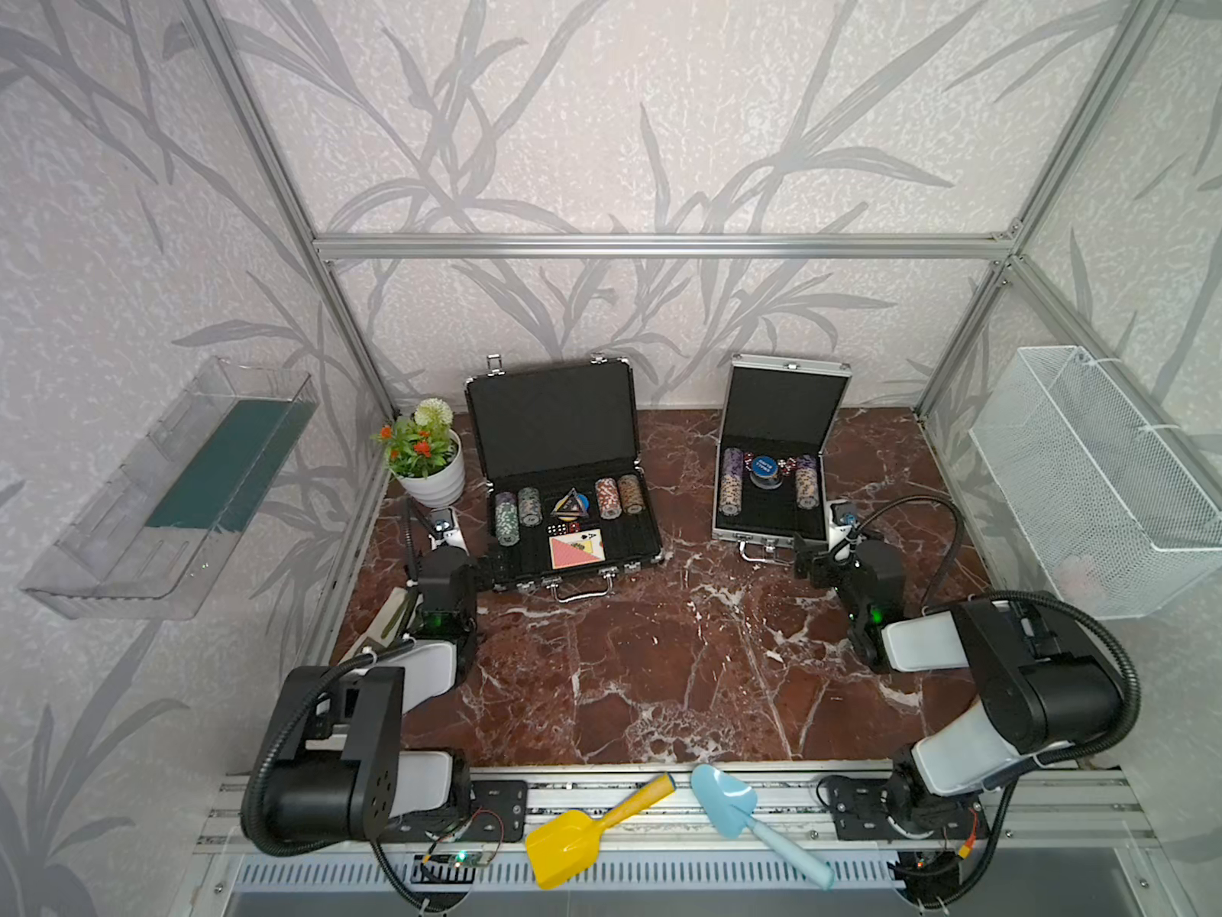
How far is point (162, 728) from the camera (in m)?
0.682
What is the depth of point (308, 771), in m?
0.433
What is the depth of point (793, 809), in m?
0.764
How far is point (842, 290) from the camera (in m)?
1.060
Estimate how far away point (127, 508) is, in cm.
63.4
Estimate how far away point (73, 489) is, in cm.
57.6
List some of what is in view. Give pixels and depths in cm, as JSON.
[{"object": "silver aluminium poker case", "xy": [780, 416], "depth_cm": 102.3}, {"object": "potted plant red flowers", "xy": [426, 455], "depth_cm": 96.5}, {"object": "yellow toy shovel", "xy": [564, 846], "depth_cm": 72.0}, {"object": "pink object in basket", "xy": [1071, 571], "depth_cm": 75.3}]
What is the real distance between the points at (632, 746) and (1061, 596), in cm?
61.4
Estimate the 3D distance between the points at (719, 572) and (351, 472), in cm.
75.7
